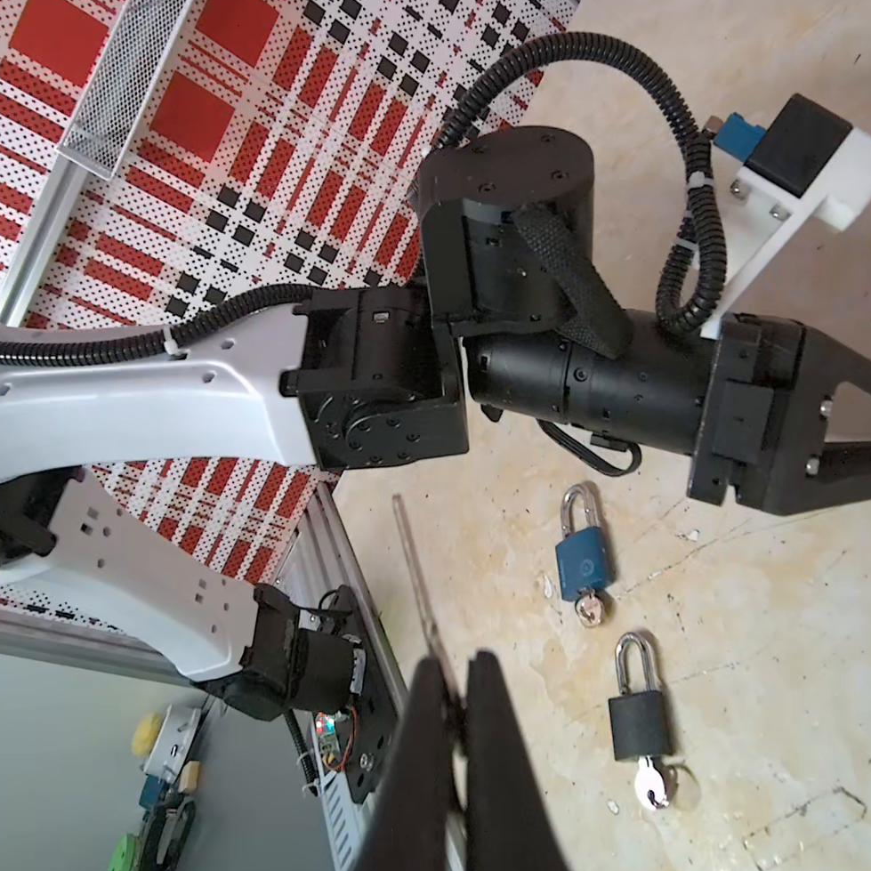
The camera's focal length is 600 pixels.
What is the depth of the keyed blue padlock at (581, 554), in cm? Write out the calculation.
Physical size ≈ 9.1 cm
Edges: (572, 486), (592, 626)
Size in pixels = sqrt((592 - 572)^2 + (626 - 486)^2) = 141 px
Depth = focal length * physical size / size in pixels = 600 * 9.1 / 141 = 38.7 cm
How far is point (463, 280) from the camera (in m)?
0.251
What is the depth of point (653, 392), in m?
0.250
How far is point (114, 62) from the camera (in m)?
0.619
